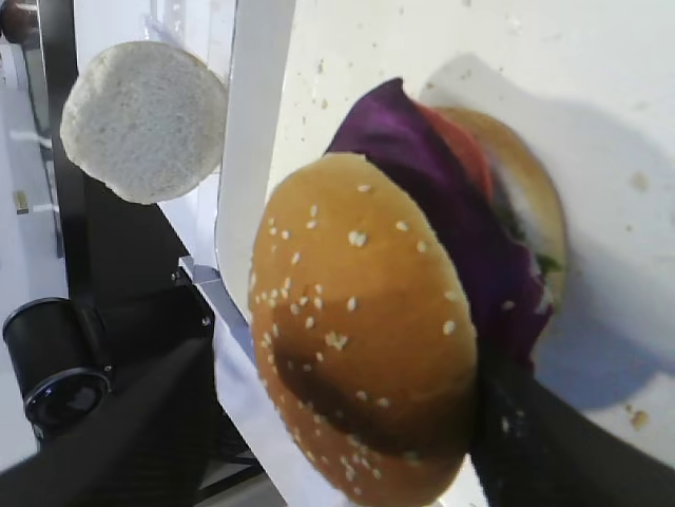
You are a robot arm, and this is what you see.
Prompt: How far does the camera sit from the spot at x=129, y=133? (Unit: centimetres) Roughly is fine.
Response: Approx. 27 cm

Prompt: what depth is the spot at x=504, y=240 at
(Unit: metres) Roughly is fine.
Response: Approx. 0.13 m

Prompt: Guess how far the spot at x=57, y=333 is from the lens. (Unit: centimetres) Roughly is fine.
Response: Approx. 43 cm

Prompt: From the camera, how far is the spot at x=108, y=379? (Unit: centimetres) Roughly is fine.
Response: Approx. 42 cm

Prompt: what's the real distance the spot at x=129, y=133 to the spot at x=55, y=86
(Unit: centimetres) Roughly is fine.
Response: Approx. 53 cm

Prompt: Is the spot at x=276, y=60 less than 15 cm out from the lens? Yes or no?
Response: No

